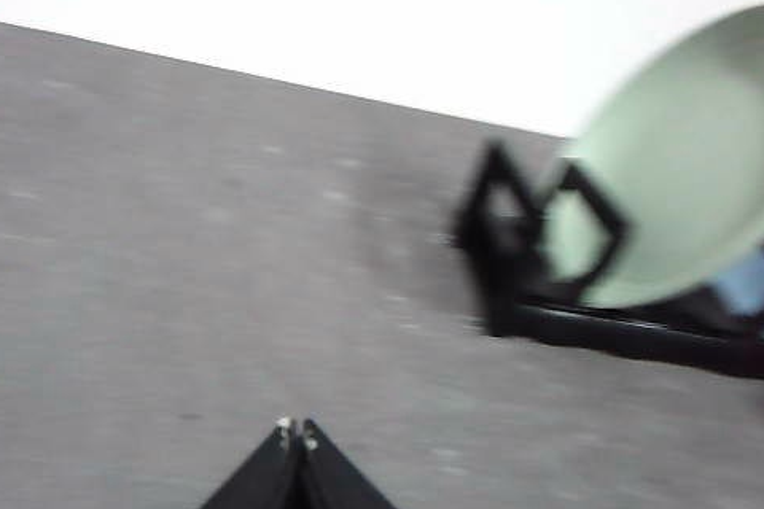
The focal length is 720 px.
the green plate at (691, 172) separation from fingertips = 15.4 inches.
